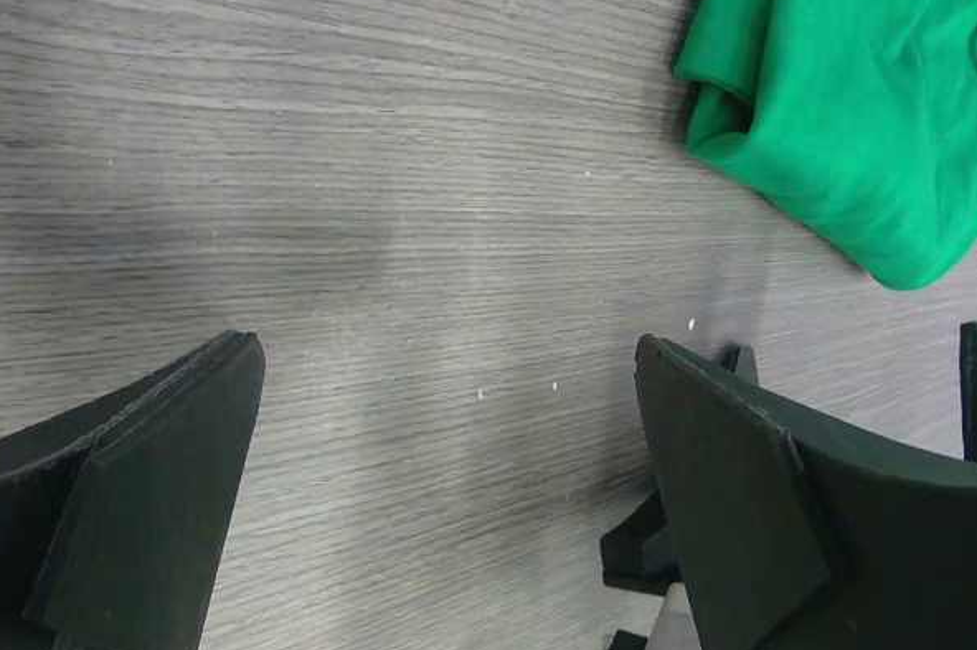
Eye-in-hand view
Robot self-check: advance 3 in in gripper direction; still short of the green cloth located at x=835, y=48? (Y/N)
Y
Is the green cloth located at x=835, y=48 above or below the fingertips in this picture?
above
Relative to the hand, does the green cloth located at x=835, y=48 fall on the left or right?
right
